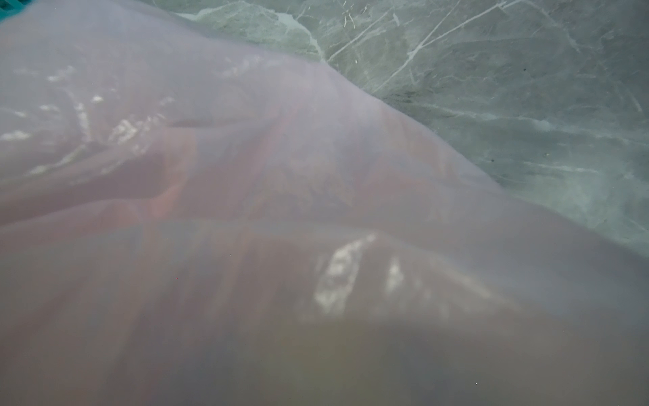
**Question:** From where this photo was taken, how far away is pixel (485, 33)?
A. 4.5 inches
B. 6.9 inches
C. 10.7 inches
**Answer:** B. 6.9 inches

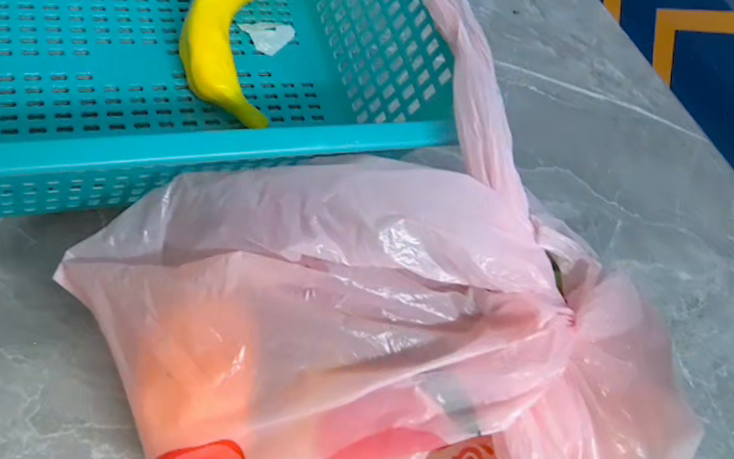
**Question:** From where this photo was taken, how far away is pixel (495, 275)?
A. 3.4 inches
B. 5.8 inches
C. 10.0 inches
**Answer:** C. 10.0 inches

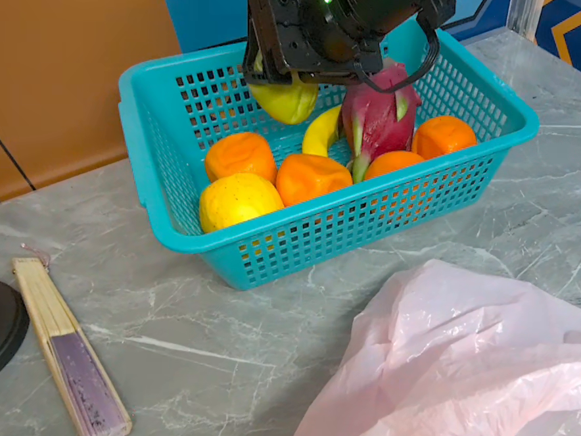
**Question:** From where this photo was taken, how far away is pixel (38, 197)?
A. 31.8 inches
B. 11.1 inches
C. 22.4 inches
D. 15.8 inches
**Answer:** C. 22.4 inches

